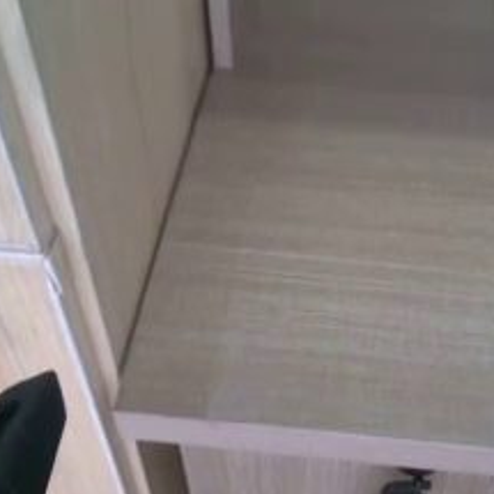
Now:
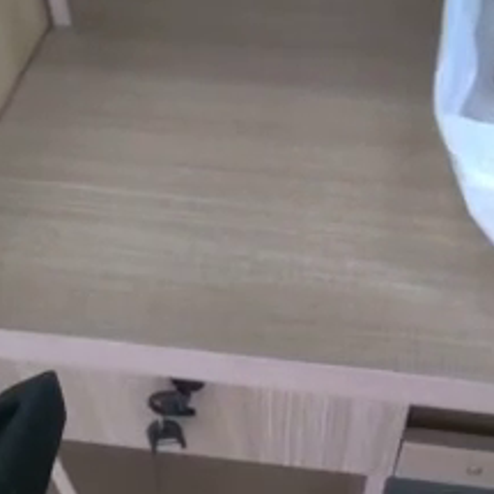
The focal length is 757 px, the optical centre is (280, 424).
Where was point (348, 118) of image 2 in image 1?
out of view
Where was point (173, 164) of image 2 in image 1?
[378, 227]
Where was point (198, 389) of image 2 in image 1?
[428, 477]
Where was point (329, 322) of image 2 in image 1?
out of view
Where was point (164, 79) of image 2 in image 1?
[344, 129]
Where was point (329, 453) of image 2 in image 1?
out of view
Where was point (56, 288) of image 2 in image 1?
[287, 373]
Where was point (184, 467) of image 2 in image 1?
out of view
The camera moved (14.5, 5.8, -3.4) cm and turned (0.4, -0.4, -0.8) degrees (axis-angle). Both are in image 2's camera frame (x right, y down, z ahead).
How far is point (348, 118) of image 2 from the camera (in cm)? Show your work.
In image 1: out of view, so can't triangulate
Depth by eye: about 56.5 cm
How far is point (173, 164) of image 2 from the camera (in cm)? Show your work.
In image 1: (378, 227)
Lens distortion: small
With the camera's turn undone = (378, 227) rotated by (-0.4, 0.4, 0.8) degrees = (386, 234)
Parallax in x = 386 - 173 = 213 px
Pixels from centre = 386 - 280 = 106 px
Depth = (focal length * move right - pixels from centre * move ahead) / parallax = (757 * 14.5 - 106 * (-3.4)) / 213 = (10976.5 - (-360.4)) / 213 = 11336.9 / 213 = 53.2 cm
